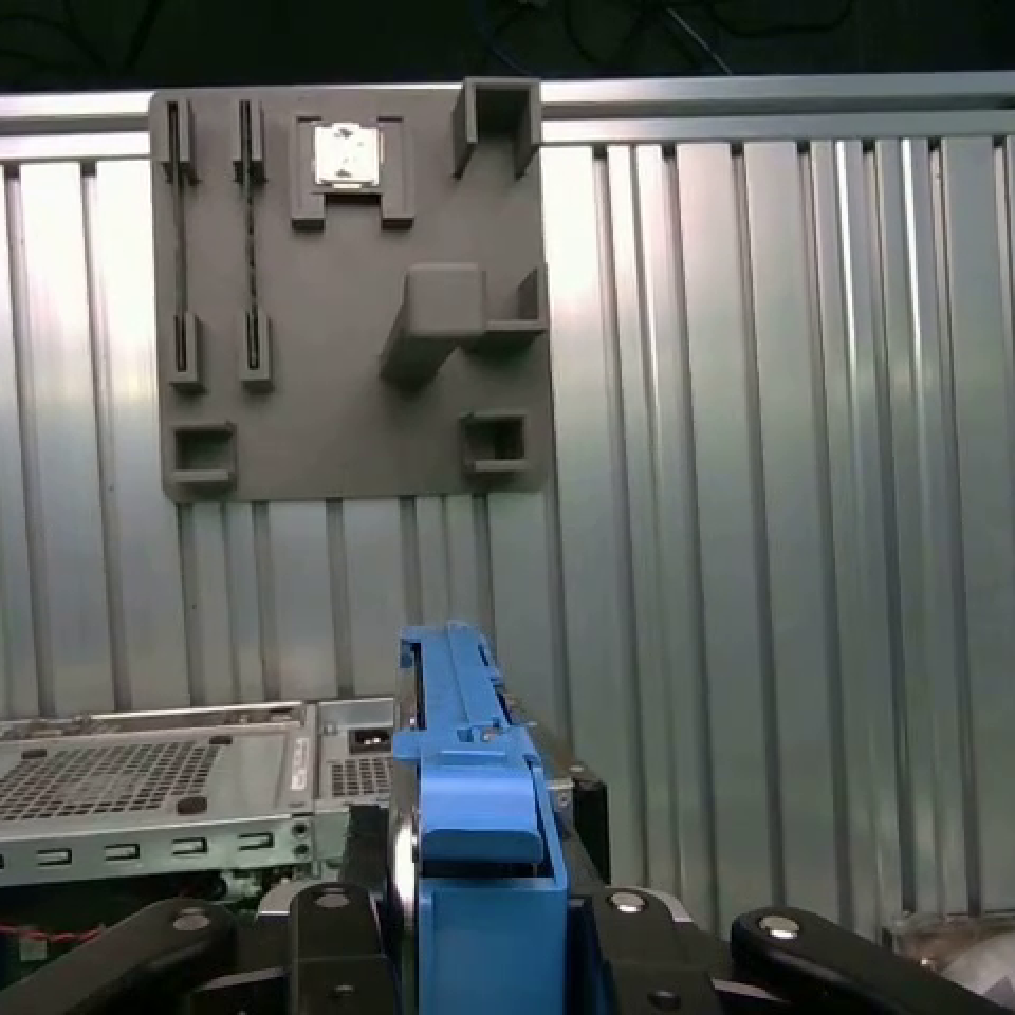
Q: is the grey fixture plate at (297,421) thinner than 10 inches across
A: yes
